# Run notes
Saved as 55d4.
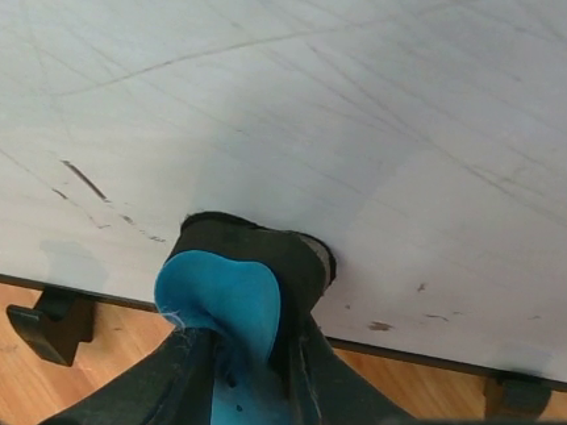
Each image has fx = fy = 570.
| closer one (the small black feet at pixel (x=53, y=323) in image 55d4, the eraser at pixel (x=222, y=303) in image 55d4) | the eraser |
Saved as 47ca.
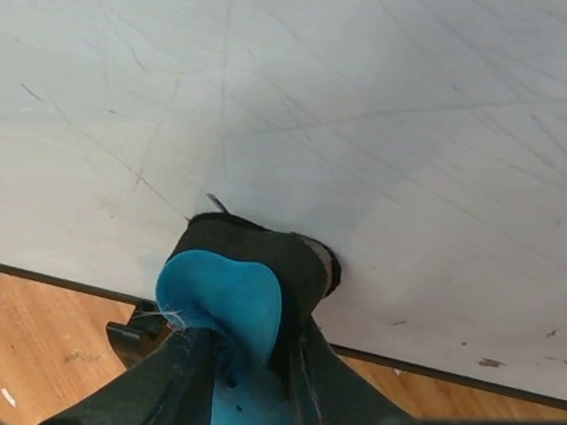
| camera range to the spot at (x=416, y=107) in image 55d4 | 9.5 cm |
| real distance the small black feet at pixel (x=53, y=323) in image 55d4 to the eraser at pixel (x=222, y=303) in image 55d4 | 9.4 cm |
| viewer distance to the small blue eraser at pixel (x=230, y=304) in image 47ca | 11.8 cm |
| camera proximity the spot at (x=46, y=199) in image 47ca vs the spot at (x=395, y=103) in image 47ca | the spot at (x=395, y=103) in image 47ca |
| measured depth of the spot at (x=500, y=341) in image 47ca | 14.8 cm |
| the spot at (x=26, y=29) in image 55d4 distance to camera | 10.0 cm |
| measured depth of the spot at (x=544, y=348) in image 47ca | 14.6 cm |
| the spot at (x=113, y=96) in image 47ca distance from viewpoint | 10.9 cm |
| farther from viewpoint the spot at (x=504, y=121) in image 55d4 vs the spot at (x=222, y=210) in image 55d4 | the spot at (x=222, y=210) in image 55d4 |
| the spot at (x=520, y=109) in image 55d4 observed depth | 9.1 cm |
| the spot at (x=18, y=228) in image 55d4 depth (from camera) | 16.0 cm |
